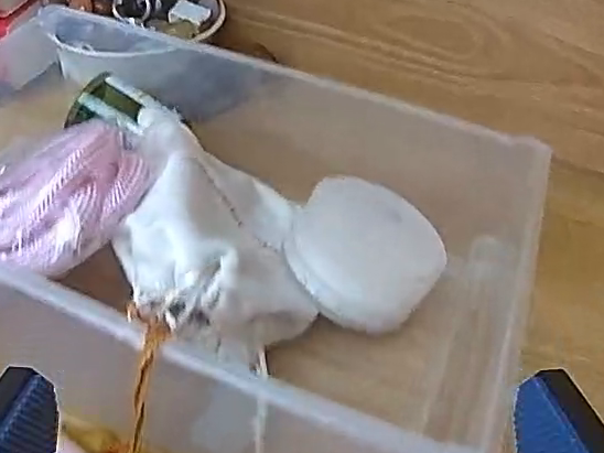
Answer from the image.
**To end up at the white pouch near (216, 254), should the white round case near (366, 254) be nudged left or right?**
left

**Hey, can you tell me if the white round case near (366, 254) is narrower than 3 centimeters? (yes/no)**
no

